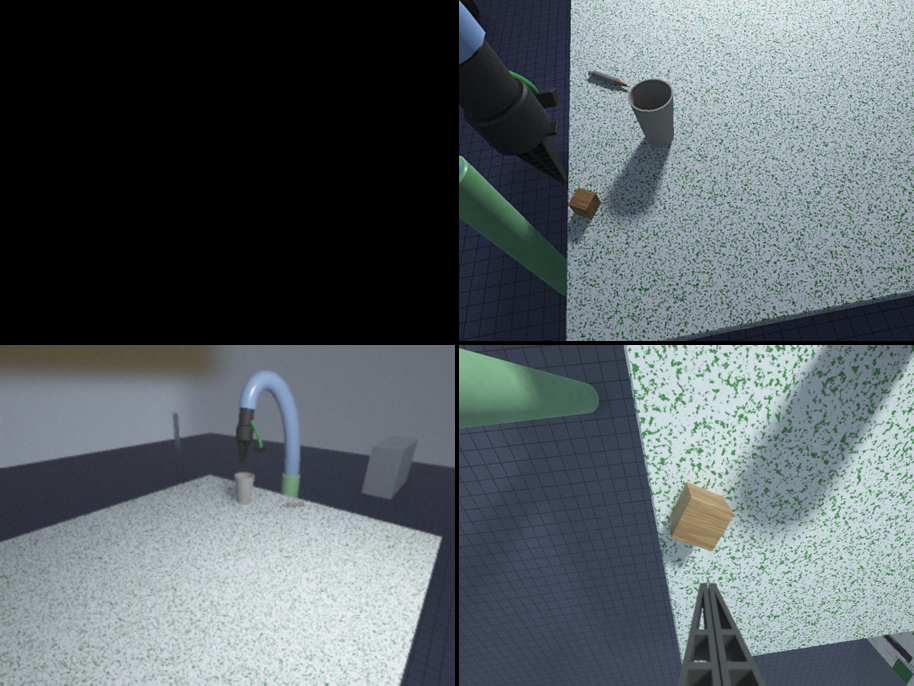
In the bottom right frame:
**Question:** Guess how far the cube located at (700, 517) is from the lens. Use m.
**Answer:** Somewhere near 0.158 m.

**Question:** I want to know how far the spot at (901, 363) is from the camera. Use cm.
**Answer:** The camera is 15.6 cm from the spot at (901, 363).

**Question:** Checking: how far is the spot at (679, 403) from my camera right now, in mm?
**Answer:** 155 mm or so.

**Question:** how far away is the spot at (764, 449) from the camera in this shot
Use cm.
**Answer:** I'd say 17.5 cm.

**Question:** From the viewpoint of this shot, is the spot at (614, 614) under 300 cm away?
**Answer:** yep

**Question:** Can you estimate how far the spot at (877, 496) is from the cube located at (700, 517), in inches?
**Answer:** approx 7.0 in

